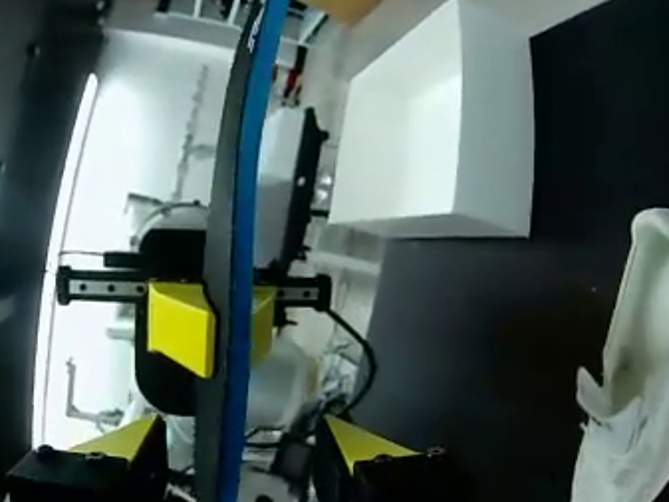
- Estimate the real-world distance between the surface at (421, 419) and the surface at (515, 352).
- Approximately 0.22 metres.
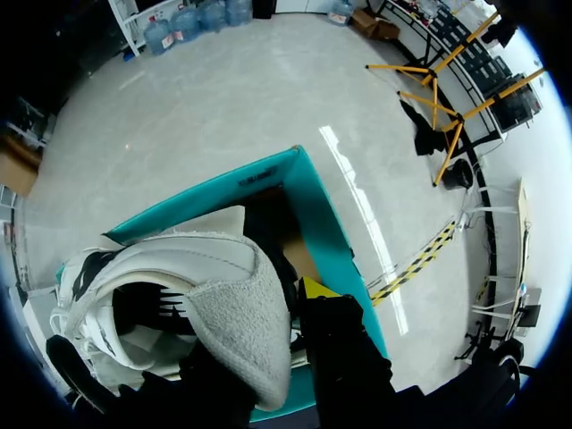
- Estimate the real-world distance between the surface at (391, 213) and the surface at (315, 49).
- Approximately 1.61 metres.
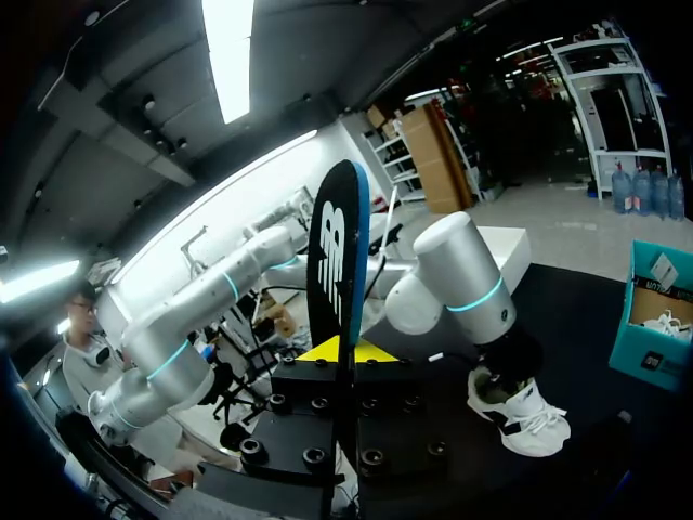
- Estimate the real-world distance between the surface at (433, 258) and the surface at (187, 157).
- Approximately 4.79 metres.
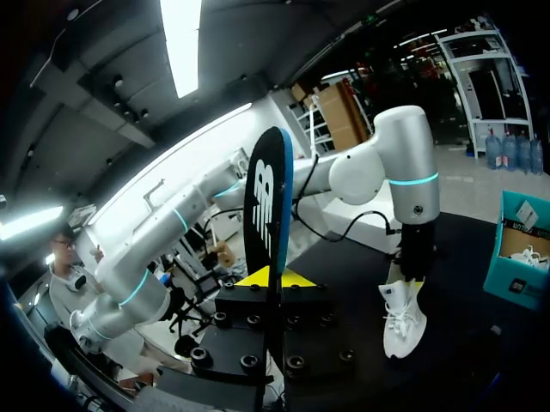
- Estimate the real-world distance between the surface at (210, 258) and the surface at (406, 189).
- Approximately 2.55 metres.
